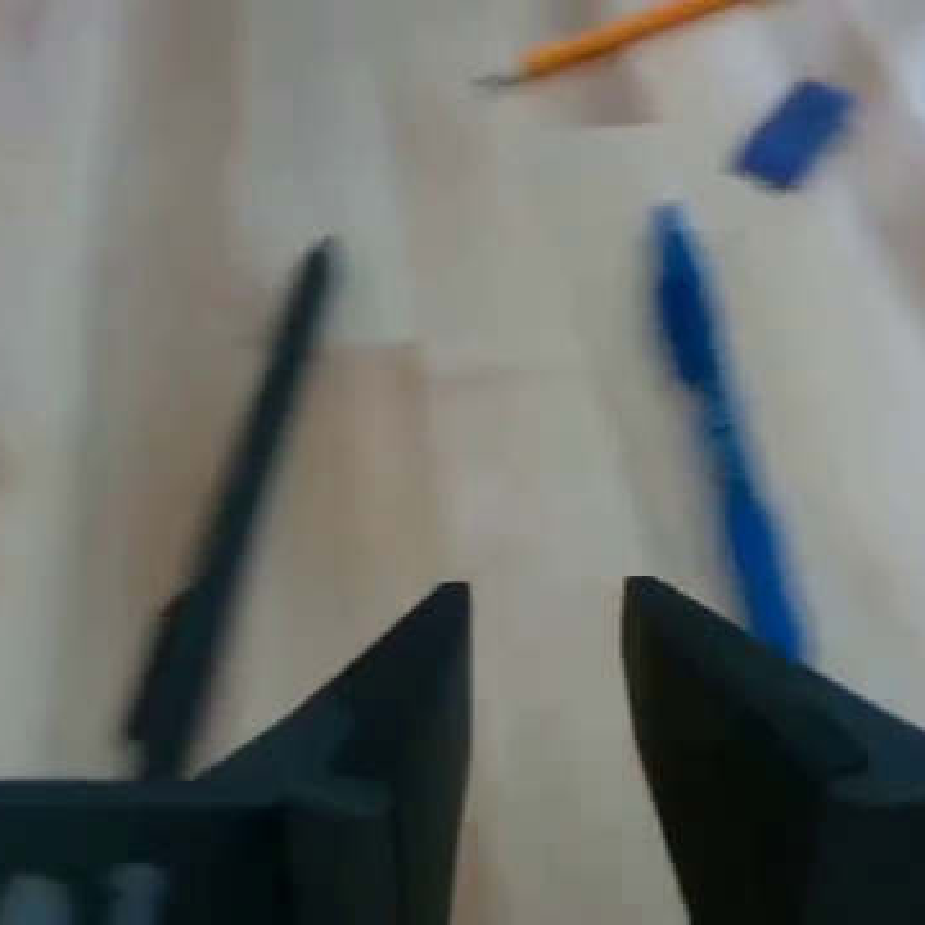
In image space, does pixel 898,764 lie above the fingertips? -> No.
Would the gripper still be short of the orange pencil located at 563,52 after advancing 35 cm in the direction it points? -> no
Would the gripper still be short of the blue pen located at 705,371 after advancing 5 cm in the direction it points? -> yes
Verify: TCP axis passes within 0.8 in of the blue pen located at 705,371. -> no
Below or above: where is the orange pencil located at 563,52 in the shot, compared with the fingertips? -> The orange pencil located at 563,52 appears above the fingertips in the shot.
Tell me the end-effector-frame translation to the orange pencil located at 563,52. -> Go 0.020 m to the right, 0.090 m up and 0.195 m forward.
